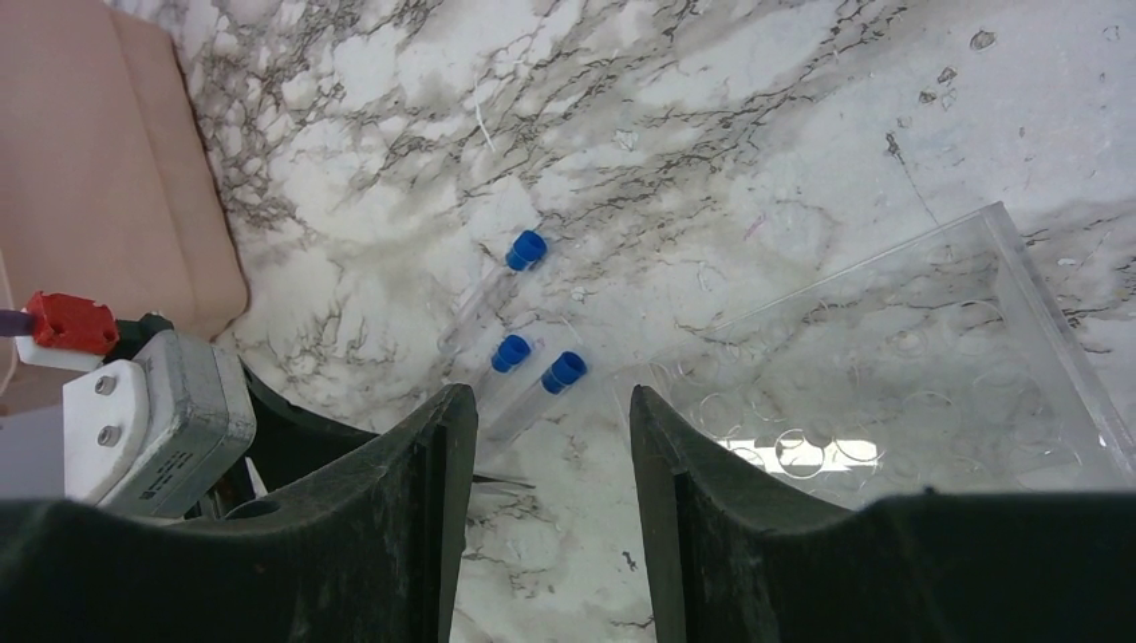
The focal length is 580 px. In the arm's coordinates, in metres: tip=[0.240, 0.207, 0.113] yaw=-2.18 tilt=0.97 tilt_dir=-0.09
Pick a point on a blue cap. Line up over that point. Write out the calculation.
Blue cap: pixel (527, 253)
Where the gripper would land: (708, 356)
Error right in the picture: about -0.081 m
Error up in the picture: about 0.042 m
Picture right, in the arm's axes = (cos(yaw), sin(yaw)) = (cos(-2.18), sin(-2.18)) = (-0.572, -0.820)
Picture up, in the arm's axes = (-sin(yaw), cos(yaw)) = (0.820, -0.572)
Move = error right * picture right + error up * picture up = -0.081 * (-0.572, -0.820) + 0.042 * (0.820, -0.572) = (0.081, 0.042) m
New position = tip + move = (0.240, 0.207) + (0.081, 0.042) = (0.321, 0.249) m
Distance to move = sqrt(0.081^2 + 0.042^2) = 0.091 m
Lined up before moving (within 0.02 m)? 0.091 >= 0.02, so no
